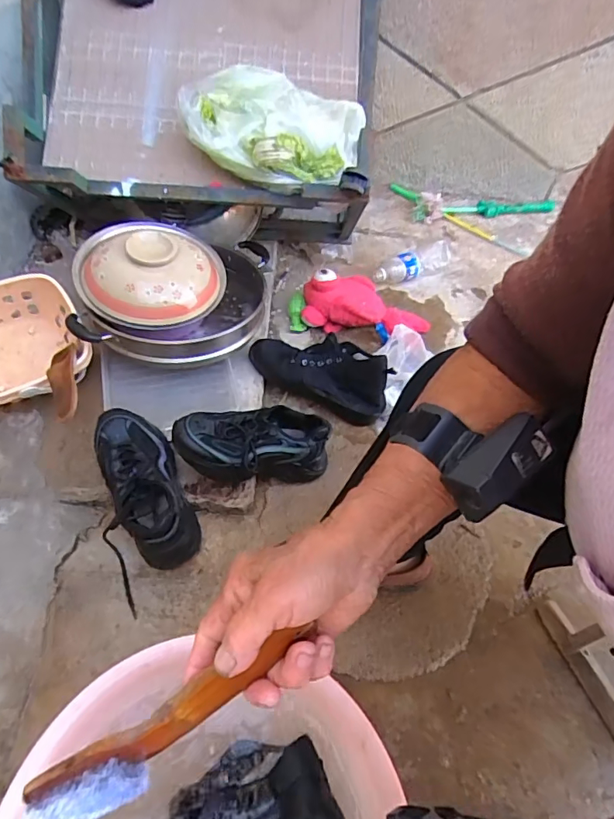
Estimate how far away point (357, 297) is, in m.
1.017
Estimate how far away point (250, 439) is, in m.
0.745
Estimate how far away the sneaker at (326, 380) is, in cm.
93.1
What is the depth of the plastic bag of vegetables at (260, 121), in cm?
89.6
